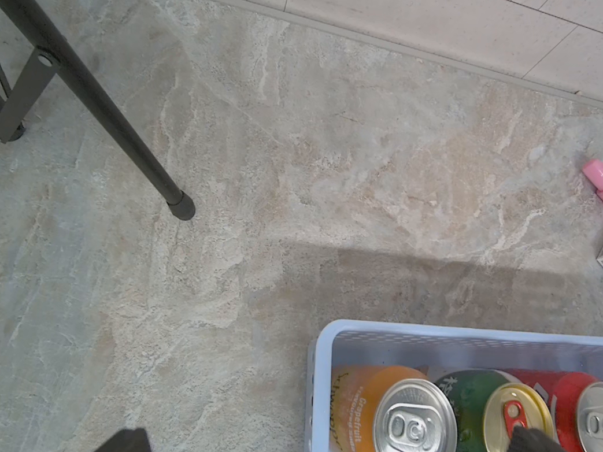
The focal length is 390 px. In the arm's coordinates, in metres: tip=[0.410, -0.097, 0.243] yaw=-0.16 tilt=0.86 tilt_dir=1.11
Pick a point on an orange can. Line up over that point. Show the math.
Orange can: at (391, 412)
Where the gripper would land: (237, 391)
Error right in the picture ≈ 0.073 m
Error up in the picture ≈ -0.007 m
Picture right, in the arm's axes = (cos(yaw), sin(yaw)) = (cos(-0.16), sin(-0.16)) = (0.987, -0.159)
Picture up, in the arm's axes = (-sin(yaw), cos(yaw)) = (0.159, 0.987)
Move = error right × picture right + error up × picture up = 0.073 × (0.987, -0.159) + (-0.007) × (0.159, 0.987) = (0.071, -0.019) m
Target = tip + move = (0.410, -0.097) + (0.071, -0.019) = (0.481, -0.116) m
Distance to move = √(0.071² + (-0.019)²) = 0.073 m
Already lined up (within 0.02 m)? 0.073 ≥ 0.02, so no
